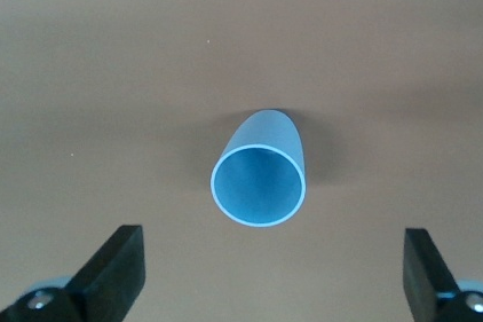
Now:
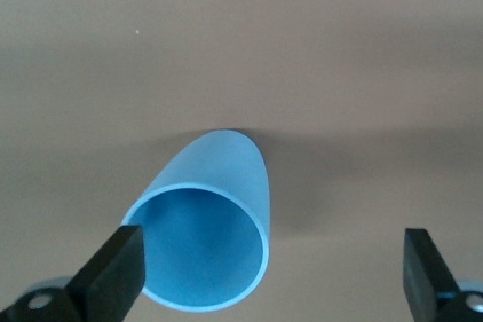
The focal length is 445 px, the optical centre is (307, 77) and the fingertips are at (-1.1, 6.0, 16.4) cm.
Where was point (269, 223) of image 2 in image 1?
[304, 173]
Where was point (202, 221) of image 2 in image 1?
[261, 169]
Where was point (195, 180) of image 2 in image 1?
[255, 143]
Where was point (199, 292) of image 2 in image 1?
[259, 214]
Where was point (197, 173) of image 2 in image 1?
[255, 138]
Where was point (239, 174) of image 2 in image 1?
[284, 139]
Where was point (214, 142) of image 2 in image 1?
[263, 118]
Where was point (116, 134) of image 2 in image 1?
[193, 113]
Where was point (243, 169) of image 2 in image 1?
[285, 135]
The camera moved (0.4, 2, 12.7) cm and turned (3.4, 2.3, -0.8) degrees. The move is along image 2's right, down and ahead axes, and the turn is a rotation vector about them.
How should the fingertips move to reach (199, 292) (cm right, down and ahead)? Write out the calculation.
In image 1: (259, 214)
Lens distortion: small
Without the rotation = (259, 214) rotated by (-3.4, -2.3, 0.8) degrees = (238, 243)
Shift in y = 243 - 292 = -49 px
Pixels from centre = 243 - 77 = 166 px
Depth = (focal length * move down - pixels from centre * move ahead) / shift = (445 * 2 - 166 * 12.7) / (-49) = (890 - 2108.2) / (-49) = -1218.2 / (-49) = 24.9 cm
Right of the camera ~ -6.1 cm
Down from the camera ~ 12.2 cm
Offset = (right, down, depth) - fingertips = (-6.1, 12.2, 24.9) - (-1.1, 6.0, 16.4) = (-5.0, 6.2, 8.5) cm
Between the fingers? no
